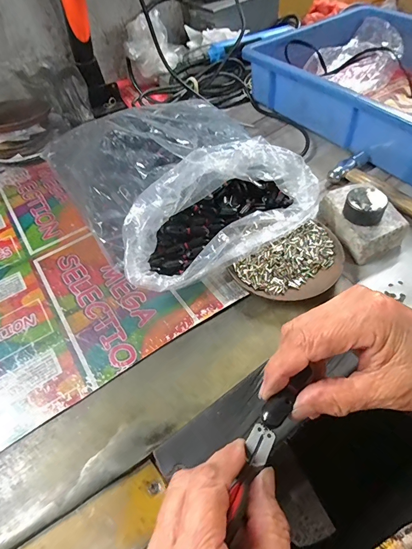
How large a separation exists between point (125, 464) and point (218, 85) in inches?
22.41

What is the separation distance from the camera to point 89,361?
0.303 meters

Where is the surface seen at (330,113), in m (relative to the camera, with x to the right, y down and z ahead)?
(0.167, -0.215, 0.457)

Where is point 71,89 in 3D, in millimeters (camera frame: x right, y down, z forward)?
(-217, -296, 548)

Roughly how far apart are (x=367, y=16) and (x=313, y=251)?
53.2cm

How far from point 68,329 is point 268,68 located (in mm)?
446

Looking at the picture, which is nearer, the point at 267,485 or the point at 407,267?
the point at 267,485

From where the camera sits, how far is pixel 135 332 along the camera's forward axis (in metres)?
0.319

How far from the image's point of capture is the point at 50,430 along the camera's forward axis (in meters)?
0.270

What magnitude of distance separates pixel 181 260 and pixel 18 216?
0.236 m

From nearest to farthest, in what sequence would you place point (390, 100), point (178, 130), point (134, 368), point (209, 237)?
point (134, 368) → point (209, 237) → point (178, 130) → point (390, 100)

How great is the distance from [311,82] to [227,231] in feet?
0.860

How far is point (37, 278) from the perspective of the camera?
14.47 inches

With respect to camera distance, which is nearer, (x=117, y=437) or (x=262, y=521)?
(x=262, y=521)

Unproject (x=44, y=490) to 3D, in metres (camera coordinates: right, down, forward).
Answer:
(-0.115, 0.154, 0.242)

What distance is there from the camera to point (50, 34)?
53.4 centimetres

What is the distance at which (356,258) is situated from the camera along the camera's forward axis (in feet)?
1.147

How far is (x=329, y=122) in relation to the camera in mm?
468

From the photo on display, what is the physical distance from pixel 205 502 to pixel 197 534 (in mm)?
12

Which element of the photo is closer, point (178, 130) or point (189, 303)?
point (189, 303)

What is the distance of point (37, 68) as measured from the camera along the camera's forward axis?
0.535 meters

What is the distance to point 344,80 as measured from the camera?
1.849 ft

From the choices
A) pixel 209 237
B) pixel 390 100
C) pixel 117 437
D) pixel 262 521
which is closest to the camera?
pixel 262 521
